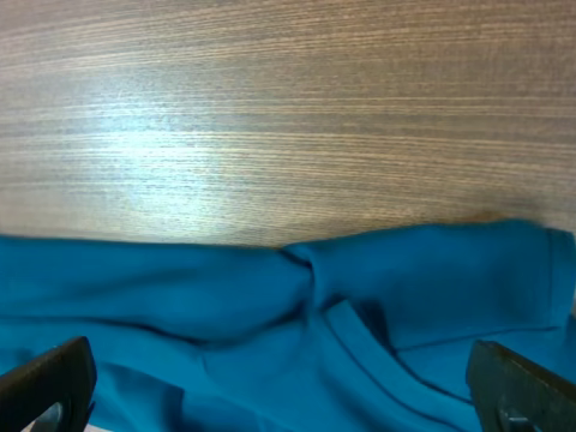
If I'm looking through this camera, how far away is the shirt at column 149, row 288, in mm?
approx. 309mm

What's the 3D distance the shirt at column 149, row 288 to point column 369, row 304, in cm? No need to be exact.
approx. 17cm

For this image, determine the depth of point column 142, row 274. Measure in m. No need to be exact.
approx. 0.32m

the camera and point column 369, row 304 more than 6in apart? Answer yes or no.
yes

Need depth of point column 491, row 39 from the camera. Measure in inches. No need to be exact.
approx. 9in

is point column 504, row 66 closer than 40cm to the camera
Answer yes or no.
yes

